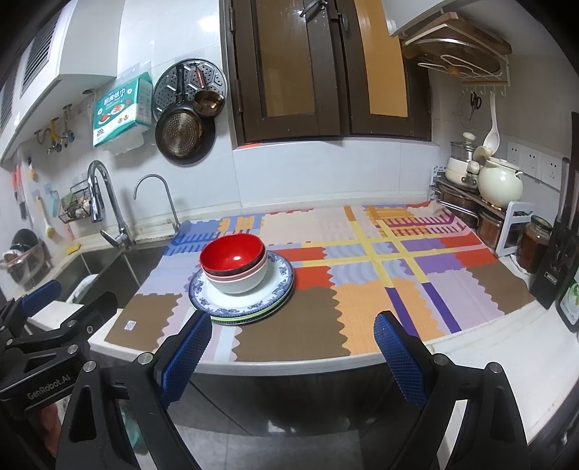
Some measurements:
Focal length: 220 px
The camera sees the spot at pixel <277, 295> at a depth of 388 millimeters.
The camera sees the spot at pixel <242, 77> at a depth of 582 millimeters.
The camera sees the spot at pixel <315, 182> at a depth of 736 millimeters.
The camera sees the spot at pixel <367, 236> at a depth of 592 millimeters.
The camera sees the spot at pixel <124, 172> at a depth of 664 millimeters.
The camera sees the spot at pixel <426, 295> at a depth of 373 millimeters.
